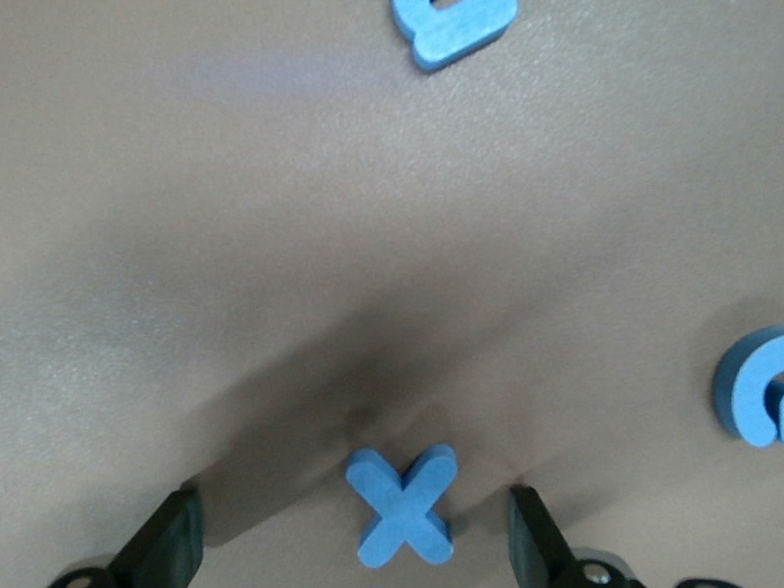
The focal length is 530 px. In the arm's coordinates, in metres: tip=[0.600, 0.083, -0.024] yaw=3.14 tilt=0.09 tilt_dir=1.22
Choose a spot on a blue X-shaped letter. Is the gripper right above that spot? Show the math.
Blue X-shaped letter: pixel (404, 500)
Where the gripper would land: (355, 496)
Error right in the image ≈ 0.016 m
Error up in the image ≈ 0.013 m
Image right, in the arm's axes = (cos(yaw), sin(yaw)) = (cos(3.14), sin(3.14)) = (-1.000, 0.002)
Image up, in the arm's axes = (-sin(yaw), cos(yaw)) = (-0.002, -1.000)
Move = error right × image right + error up × image up = 0.016 × (-1.000, 0.002) + 0.013 × (-0.002, -1.000) = (-0.016, -0.013) m
New position = tip + move = (0.600, 0.083) + (-0.016, -0.013) = (0.584, 0.070) m
Distance to move = √((-0.016)² + (-0.013)²) = 0.021 m
Lined up (within 0.02 m)? 0.021 ≥ 0.02, so no
